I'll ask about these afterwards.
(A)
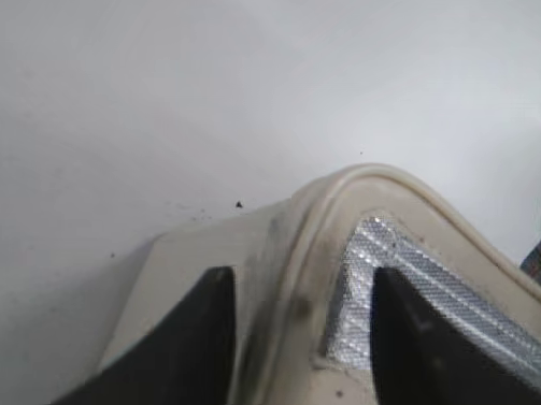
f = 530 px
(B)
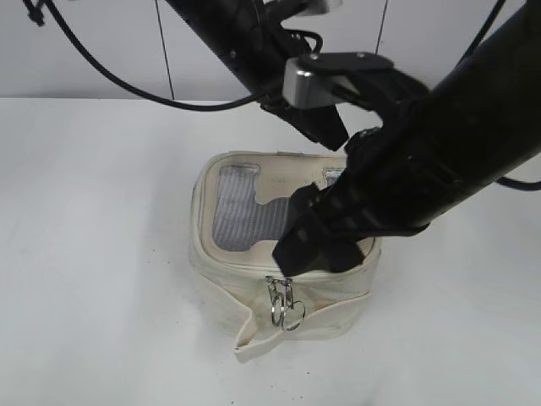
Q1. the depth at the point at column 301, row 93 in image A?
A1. About 31.7 cm from the camera.

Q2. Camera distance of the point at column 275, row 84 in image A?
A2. Roughly 31.1 cm.

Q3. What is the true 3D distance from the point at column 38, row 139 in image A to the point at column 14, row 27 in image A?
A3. My estimate is 5.7 cm.

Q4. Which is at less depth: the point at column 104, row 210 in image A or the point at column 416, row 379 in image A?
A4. I'd say the point at column 416, row 379 in image A.

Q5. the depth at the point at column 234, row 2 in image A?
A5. I'd estimate 30.7 cm.

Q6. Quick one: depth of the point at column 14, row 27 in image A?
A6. It's about 26.0 cm away.

